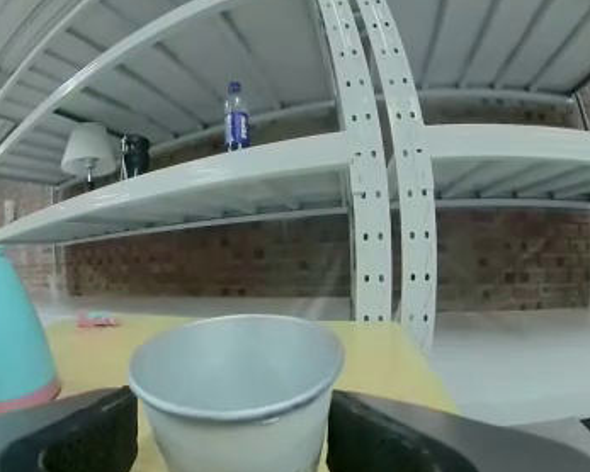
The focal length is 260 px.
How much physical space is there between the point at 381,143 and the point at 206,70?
0.654m

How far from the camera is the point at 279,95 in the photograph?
94.7 cm

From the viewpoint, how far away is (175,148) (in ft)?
3.965

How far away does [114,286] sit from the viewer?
4.222ft

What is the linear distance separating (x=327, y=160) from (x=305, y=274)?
715 millimetres

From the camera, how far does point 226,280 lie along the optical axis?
3.706ft

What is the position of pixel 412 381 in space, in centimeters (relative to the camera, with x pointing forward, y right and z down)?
(21.1, 11.2, 12.7)

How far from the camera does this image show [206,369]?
0.089 metres

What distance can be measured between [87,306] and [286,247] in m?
0.995

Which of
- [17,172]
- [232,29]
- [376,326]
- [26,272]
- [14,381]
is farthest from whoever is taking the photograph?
[26,272]

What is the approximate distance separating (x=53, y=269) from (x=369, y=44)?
214.6 centimetres

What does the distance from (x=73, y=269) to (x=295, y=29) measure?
1918mm

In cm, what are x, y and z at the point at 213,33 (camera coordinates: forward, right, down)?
(57.1, -18.4, -54.3)

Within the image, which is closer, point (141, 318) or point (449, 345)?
point (141, 318)

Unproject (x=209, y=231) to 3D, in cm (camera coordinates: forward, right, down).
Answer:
(115.5, -39.3, -2.4)

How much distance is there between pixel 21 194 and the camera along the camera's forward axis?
5.223 ft

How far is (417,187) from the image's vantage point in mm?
370

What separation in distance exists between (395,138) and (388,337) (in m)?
0.279

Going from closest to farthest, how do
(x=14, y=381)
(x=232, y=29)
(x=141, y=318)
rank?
(x=14, y=381) < (x=141, y=318) < (x=232, y=29)

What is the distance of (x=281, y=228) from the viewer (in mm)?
1081

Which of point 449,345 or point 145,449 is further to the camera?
point 449,345

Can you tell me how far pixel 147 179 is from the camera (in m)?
0.463

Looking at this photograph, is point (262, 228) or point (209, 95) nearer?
point (209, 95)
